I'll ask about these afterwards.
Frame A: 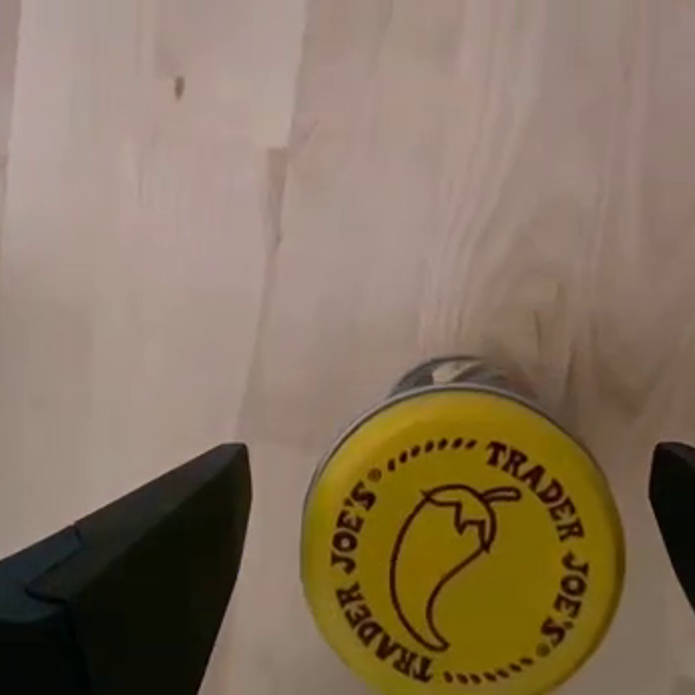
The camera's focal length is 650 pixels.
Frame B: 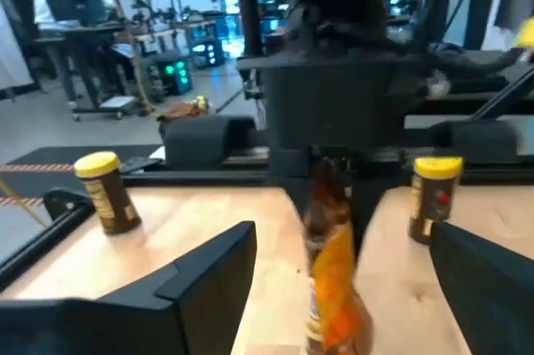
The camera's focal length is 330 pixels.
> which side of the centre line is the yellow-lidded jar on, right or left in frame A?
right
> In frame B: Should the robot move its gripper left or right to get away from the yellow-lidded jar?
right
